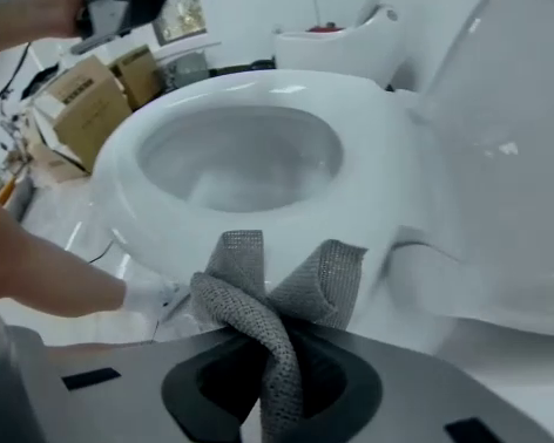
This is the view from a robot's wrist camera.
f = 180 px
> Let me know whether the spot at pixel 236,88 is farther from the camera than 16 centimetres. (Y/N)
Y.
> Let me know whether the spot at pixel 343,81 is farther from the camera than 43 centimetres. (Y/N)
N.
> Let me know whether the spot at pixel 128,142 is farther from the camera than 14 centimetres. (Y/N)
Y.
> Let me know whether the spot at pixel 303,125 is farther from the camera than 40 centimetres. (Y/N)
N.
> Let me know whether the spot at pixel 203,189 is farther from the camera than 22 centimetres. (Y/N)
Y.
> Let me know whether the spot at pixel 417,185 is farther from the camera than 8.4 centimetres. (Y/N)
Y.
